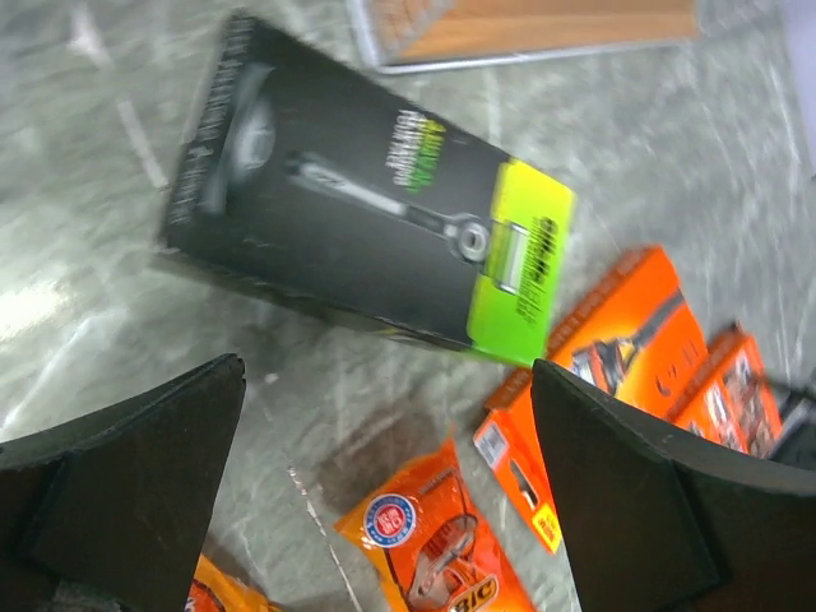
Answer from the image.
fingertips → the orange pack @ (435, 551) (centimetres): 15.1
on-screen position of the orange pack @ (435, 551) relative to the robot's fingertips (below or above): below
